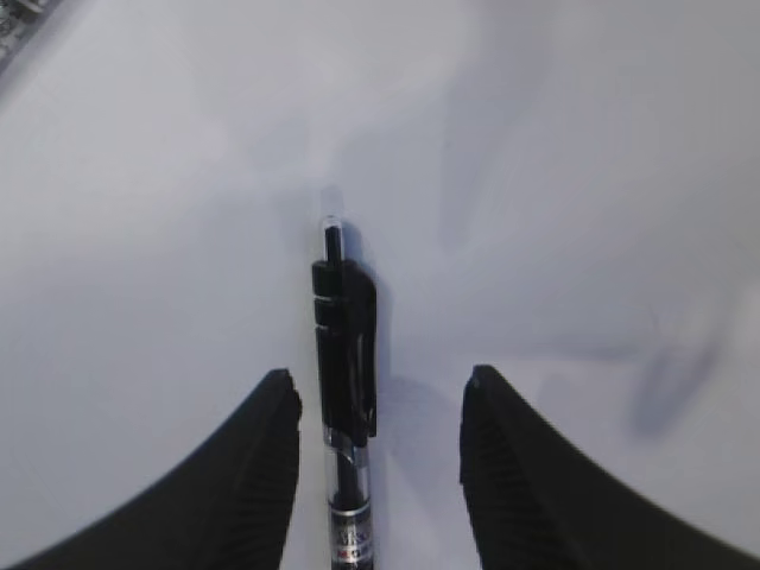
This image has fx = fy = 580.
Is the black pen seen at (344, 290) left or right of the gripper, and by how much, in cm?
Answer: 0.8 cm left
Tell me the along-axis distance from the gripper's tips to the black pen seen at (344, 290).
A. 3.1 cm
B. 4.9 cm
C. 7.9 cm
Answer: A. 3.1 cm
